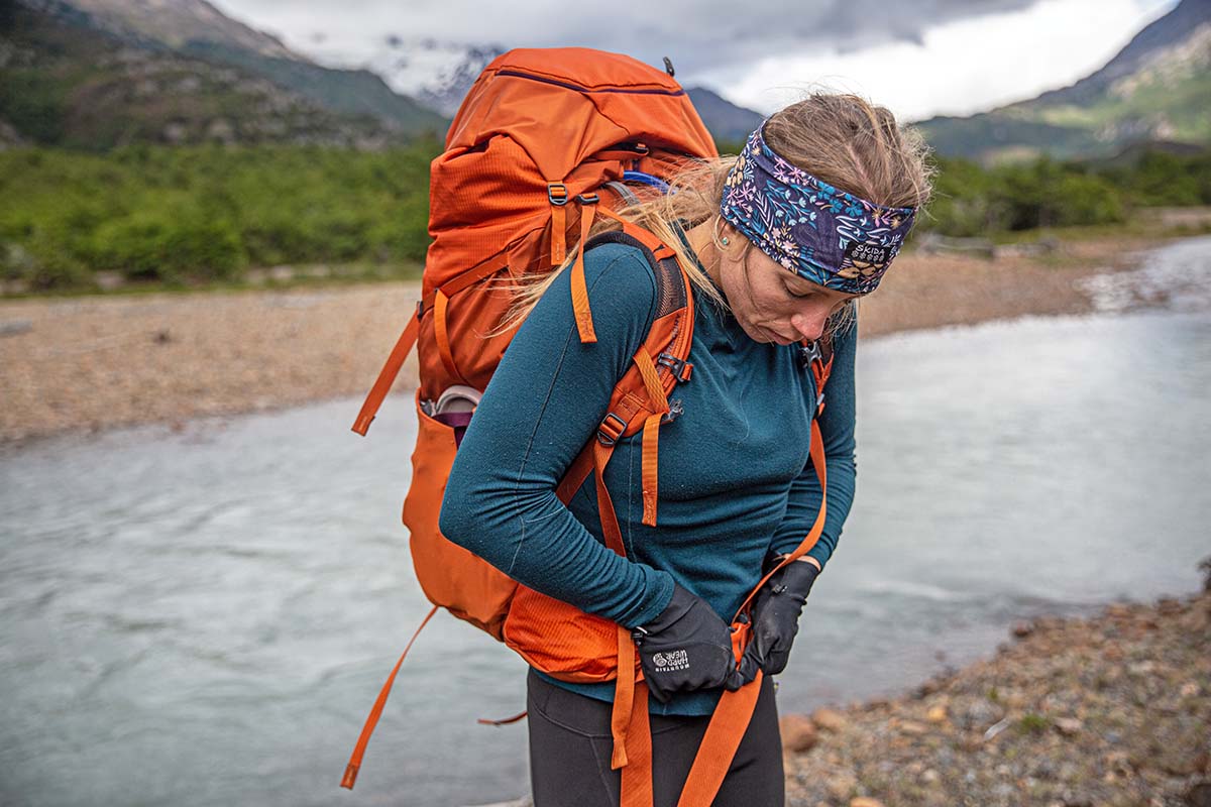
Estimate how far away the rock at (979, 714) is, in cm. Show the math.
Edge pixels: (957, 715), (1003, 715)
Actual size ≈ 18.4 cm
Size in the image = 1003 - 957 = 46 px
Focal length ≈ 960 px
Depth = focal length × actual size / size in the image = 960 × 18.4 / 46 = 384.0 cm
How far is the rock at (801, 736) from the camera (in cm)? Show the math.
Edge pixels: (799, 714), (799, 753)
Actual size ≈ 15.6 cm
Size in the image = 753 - 714 = 39 px
Depth = focal length × actual size / size in the image = 960 × 15.6 / 39 = 384.0 cm
